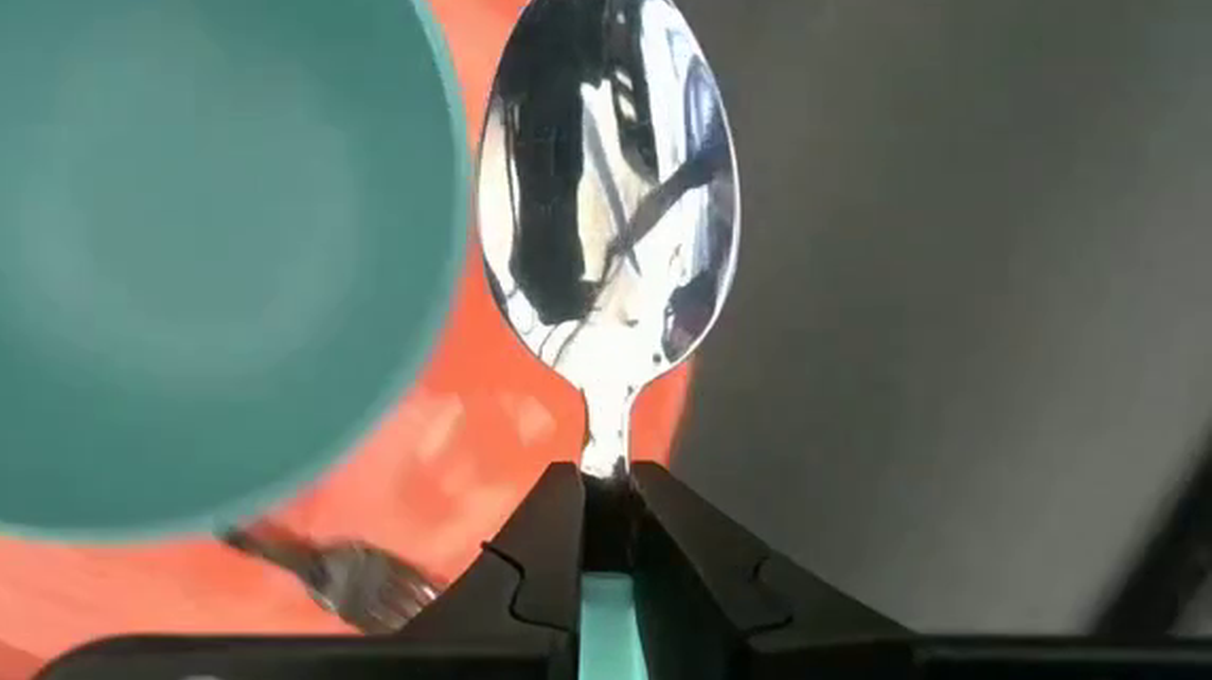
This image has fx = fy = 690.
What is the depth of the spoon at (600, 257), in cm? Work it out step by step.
Actual size ≈ 3.7 cm
Edge pixels: (486, 257), (734, 257)
Size in the image = 734 − 486 = 248 px
Depth = focal length × actual size / size in the image = 690 × 3.7 / 248 = 10.3 cm
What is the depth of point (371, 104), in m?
0.16
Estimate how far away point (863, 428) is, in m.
0.25
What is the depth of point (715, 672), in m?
0.06
